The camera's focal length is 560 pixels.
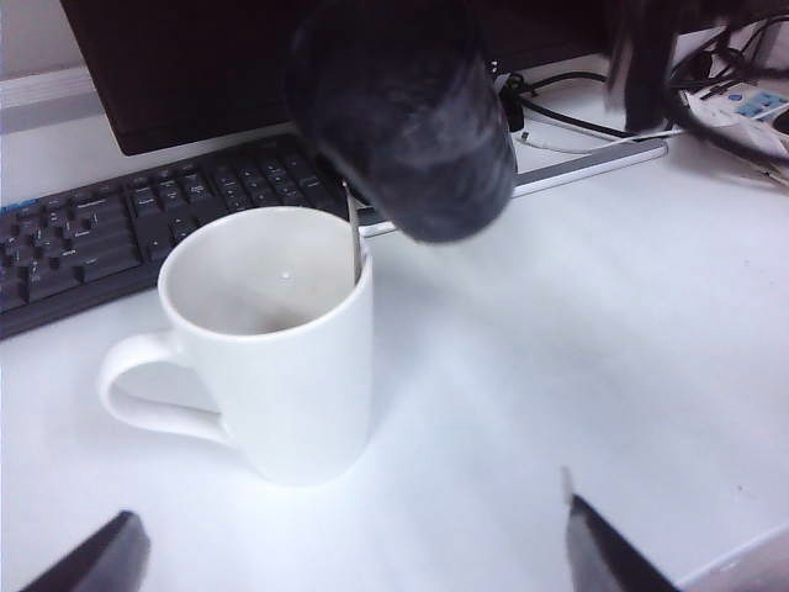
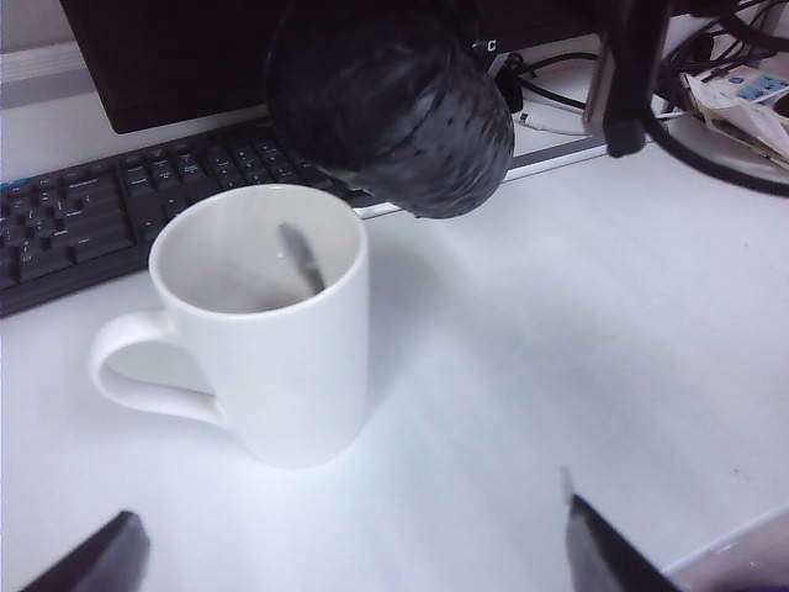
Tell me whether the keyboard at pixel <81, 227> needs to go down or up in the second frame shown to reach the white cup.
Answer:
down
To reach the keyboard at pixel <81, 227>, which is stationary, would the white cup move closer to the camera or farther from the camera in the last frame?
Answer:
farther
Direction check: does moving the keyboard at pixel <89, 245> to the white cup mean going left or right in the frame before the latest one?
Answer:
right
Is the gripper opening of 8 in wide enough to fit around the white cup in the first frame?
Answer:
yes
